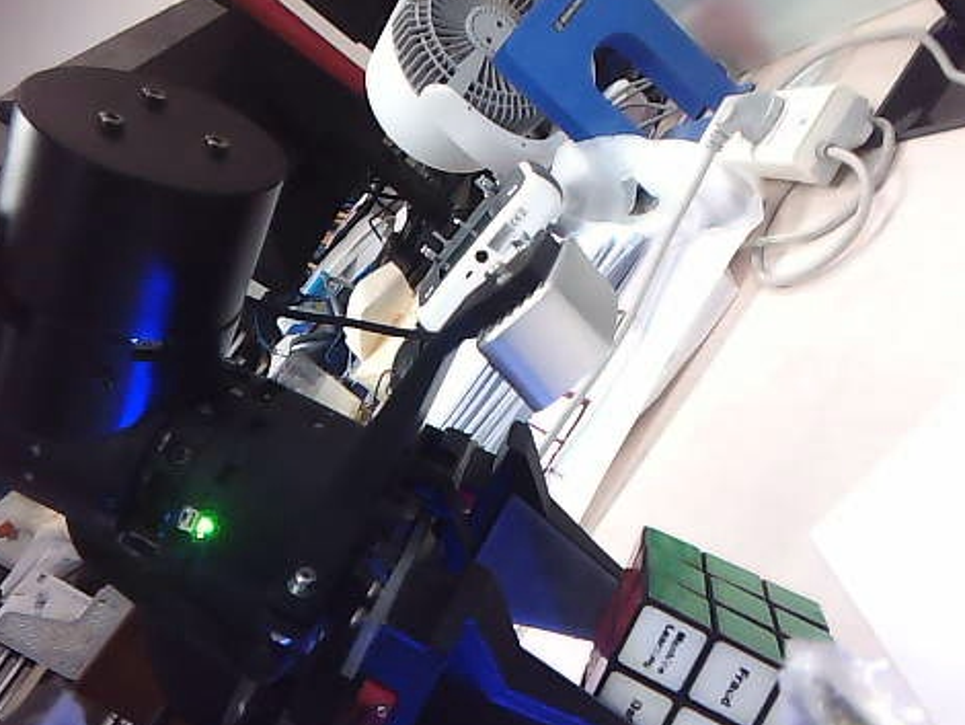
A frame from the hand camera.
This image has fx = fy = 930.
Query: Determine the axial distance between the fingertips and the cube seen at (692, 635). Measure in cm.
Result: 9.1 centimetres in the pointing direction.
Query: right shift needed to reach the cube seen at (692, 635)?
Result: yes
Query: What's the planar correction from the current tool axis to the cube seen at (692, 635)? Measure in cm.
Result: The gripper should go 4.7 centimetres to the right and 9.8 centimetres down.
